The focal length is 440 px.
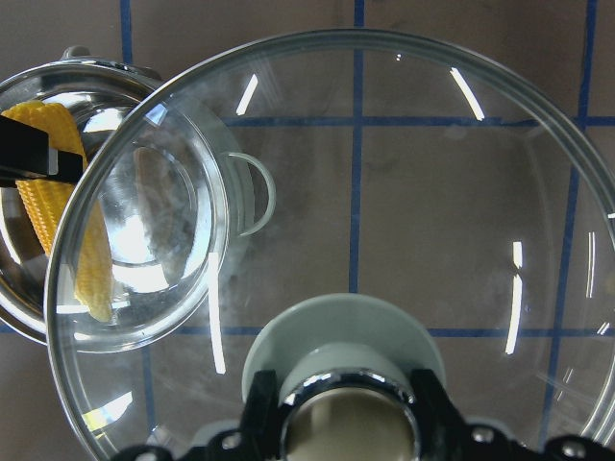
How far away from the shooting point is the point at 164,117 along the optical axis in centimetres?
17.7

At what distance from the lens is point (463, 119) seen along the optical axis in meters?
0.468

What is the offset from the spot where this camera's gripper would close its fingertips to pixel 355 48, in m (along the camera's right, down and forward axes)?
(0.005, -0.127, 0.006)

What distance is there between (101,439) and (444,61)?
0.678 feet

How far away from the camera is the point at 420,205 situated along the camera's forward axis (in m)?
0.488

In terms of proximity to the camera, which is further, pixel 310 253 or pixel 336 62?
pixel 310 253

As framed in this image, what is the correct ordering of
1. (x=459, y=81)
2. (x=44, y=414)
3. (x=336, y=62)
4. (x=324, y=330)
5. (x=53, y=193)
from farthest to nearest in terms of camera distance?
(x=44, y=414), (x=336, y=62), (x=53, y=193), (x=459, y=81), (x=324, y=330)

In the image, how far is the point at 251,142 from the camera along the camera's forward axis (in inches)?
18.01

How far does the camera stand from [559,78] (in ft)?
1.514

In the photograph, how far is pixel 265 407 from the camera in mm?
129

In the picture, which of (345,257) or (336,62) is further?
(345,257)

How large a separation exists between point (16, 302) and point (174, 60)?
0.913ft

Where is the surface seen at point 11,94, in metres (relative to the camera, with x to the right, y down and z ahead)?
(-0.240, -0.105, 0.350)

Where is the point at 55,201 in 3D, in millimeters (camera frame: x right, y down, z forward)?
(-179, -18, 308)

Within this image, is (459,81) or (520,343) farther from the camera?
(520,343)

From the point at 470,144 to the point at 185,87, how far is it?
377mm

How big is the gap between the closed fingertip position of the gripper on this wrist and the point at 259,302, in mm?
360

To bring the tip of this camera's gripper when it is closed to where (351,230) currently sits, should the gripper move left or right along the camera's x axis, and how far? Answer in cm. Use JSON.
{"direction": "right", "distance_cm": 3.1}

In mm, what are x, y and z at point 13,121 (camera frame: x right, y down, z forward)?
(-166, -59, 245)

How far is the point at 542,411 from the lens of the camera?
527 mm

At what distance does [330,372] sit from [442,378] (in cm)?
4.6

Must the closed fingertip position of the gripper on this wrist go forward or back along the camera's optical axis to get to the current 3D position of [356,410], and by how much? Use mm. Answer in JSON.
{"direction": "back", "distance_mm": 37}

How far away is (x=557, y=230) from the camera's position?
49.0 cm

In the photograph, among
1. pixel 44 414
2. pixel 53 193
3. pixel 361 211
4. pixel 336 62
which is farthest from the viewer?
pixel 44 414

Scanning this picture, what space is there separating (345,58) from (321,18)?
0.200 ft

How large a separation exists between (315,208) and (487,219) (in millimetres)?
190

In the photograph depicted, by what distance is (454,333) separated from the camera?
1.686 feet
